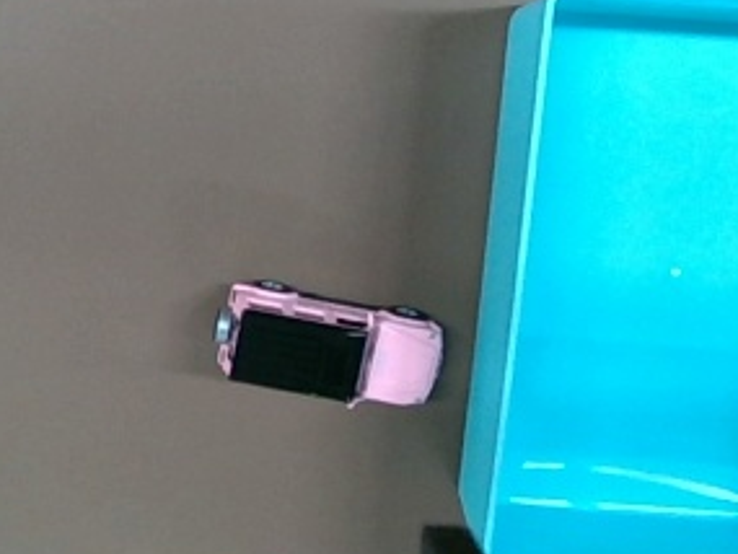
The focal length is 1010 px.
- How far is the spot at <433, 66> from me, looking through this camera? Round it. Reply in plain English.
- Roughly 0.58 m from the viewpoint.
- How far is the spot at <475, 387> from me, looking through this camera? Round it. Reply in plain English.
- Roughly 0.61 m from the viewpoint.
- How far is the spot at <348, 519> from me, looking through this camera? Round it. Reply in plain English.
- Roughly 0.65 m from the viewpoint.
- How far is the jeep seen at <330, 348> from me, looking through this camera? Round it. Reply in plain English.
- Roughly 0.57 m from the viewpoint.
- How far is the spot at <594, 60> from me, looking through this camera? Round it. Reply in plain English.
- Roughly 0.59 m from the viewpoint.
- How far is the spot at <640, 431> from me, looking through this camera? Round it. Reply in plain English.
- Roughly 0.65 m from the viewpoint.
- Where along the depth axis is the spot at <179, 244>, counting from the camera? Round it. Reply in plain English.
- Approximately 0.59 m.
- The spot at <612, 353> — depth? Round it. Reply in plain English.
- Roughly 0.64 m.
